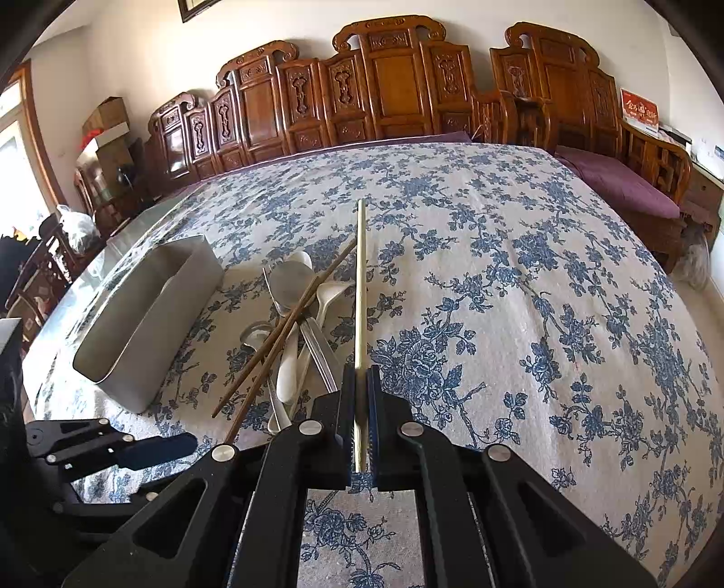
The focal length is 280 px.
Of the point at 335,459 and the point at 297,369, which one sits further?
the point at 297,369

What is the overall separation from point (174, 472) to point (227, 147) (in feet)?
5.367

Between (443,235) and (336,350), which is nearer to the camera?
(336,350)

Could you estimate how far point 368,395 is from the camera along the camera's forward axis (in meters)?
0.103

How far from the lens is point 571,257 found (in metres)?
0.226

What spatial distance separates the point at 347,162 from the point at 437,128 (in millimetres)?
776

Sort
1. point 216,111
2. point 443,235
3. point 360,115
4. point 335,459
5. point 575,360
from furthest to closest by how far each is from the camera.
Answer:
1. point 216,111
2. point 360,115
3. point 443,235
4. point 575,360
5. point 335,459

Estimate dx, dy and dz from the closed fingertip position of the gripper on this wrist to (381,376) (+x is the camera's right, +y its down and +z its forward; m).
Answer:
(0.013, 0.011, 0.051)

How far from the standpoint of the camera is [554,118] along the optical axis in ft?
1.567

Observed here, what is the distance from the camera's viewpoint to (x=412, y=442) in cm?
7.4

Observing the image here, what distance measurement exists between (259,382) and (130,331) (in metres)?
0.230

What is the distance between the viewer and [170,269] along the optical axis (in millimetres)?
321

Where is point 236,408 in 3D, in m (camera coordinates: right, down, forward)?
(-0.091, 0.075, 0.180)

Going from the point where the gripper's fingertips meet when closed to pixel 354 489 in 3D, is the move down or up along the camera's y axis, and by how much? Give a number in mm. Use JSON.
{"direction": "down", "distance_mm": 66}

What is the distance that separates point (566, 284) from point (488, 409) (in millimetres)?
147

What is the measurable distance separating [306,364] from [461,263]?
16.4cm

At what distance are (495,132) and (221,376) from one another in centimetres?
94.2

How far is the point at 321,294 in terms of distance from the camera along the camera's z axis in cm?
22.1

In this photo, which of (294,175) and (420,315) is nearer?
(420,315)

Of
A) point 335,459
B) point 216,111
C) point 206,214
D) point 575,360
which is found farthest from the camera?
point 216,111

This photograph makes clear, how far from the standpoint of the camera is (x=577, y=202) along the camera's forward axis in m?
0.302

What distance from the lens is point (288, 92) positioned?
104.9 centimetres

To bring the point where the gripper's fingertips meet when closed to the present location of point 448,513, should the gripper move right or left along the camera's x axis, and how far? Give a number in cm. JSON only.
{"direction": "right", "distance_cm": 1.9}

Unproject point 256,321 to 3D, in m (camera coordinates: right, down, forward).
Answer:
(-0.094, 0.014, 0.241)

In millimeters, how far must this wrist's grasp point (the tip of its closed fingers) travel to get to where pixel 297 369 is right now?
72

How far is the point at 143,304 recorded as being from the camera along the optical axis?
0.286 metres

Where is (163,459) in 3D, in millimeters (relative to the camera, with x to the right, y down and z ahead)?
(-126, 99, 125)
